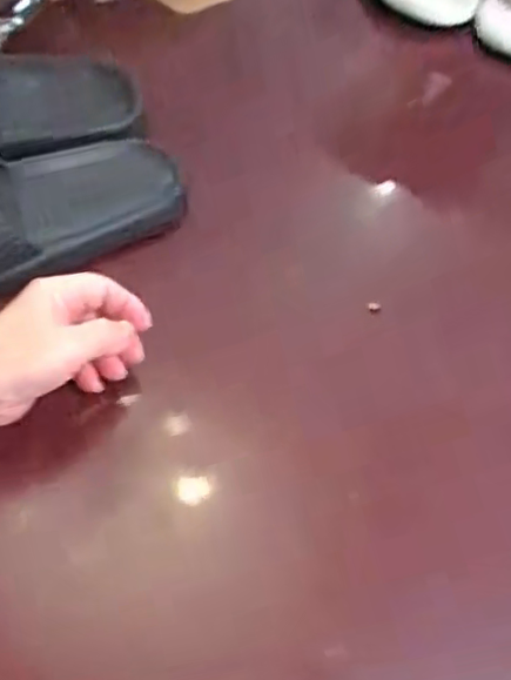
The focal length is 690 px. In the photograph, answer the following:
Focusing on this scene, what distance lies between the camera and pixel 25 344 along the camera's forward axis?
37.2 centimetres

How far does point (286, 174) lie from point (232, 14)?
15.3 centimetres

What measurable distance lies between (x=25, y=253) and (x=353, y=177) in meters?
0.410

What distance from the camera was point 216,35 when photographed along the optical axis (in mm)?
718

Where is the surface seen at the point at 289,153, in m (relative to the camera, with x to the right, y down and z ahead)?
(0.024, -0.180, 0.757)

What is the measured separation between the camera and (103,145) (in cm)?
56.2

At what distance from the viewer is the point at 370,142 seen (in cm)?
78.3

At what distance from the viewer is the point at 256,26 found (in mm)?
727

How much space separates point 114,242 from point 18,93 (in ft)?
0.498

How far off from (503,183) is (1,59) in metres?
0.508

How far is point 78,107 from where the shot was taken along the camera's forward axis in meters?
0.575

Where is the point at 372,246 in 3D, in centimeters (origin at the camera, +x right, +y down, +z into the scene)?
(11.4, -9.2, 80.1)

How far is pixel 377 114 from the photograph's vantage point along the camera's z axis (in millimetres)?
779

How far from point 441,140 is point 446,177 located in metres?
0.037

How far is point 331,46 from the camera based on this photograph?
0.750m

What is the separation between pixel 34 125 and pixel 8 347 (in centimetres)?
25.0

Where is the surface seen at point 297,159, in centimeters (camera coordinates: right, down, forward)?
(3.3, -17.4, 76.2)

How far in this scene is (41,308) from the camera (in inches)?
15.19
